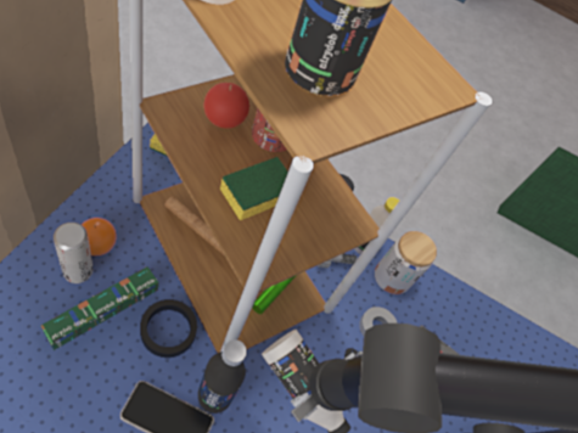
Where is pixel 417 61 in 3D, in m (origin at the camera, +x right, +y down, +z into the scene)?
(0.138, -0.167, 0.583)

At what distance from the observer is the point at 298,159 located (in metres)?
0.47

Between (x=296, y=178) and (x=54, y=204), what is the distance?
3.234 feet

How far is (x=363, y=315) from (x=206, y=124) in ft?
1.55

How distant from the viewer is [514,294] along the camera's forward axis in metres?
2.21

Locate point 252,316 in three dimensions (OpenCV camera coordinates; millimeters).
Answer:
(-68, 185, 986)

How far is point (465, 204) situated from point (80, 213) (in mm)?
1827

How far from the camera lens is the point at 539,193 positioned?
7.371 ft

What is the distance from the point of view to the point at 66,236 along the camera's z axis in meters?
0.85

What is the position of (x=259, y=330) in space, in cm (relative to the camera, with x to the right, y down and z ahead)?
(-5.4, 20.7, 97.6)

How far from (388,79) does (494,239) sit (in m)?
1.96

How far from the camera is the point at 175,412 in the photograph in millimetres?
865

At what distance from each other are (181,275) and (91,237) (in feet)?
0.59

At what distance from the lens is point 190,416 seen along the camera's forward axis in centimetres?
86.7

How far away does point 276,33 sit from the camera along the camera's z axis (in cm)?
55.7

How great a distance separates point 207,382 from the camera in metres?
0.78

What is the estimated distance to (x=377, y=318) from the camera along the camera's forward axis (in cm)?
104.3

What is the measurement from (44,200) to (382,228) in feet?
2.73
